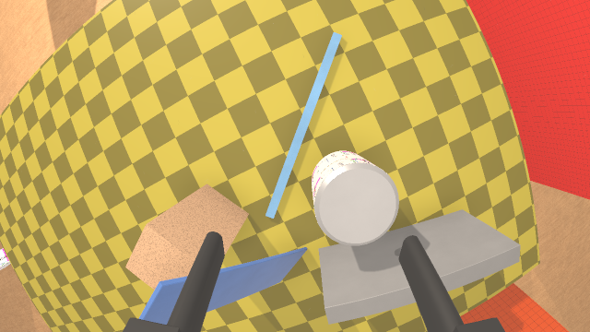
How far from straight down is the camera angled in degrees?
9
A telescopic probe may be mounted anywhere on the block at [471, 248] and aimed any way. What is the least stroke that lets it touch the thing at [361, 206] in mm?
42
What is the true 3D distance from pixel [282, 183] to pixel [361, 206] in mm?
128
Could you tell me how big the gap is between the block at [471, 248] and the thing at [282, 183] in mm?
70
